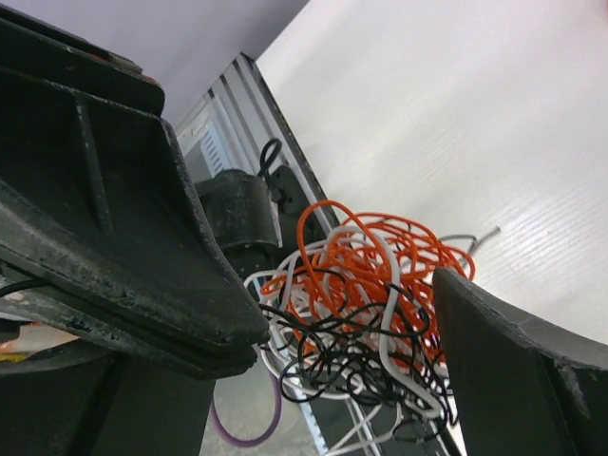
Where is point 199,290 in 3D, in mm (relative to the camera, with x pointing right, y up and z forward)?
(-20, -12, 83)

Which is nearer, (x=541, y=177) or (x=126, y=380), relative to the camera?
(x=126, y=380)

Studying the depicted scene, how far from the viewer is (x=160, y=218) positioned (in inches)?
3.99

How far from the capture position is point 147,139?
4.90 inches

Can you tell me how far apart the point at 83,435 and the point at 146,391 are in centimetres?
1.9

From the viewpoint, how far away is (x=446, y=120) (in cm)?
38.6

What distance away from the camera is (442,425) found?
317 mm

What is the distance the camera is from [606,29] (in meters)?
0.311

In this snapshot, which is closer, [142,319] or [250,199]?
[142,319]

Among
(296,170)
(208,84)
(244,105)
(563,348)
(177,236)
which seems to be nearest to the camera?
(563,348)

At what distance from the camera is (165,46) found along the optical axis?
1.836 ft

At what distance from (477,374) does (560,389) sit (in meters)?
0.040

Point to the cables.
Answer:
[361,285]

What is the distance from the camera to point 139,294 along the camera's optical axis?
0.076 meters

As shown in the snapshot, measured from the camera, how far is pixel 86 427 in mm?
66

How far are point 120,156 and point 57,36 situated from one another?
0.109ft

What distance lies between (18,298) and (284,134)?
45.9 centimetres

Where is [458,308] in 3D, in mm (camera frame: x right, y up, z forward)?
(45, -23, 115)
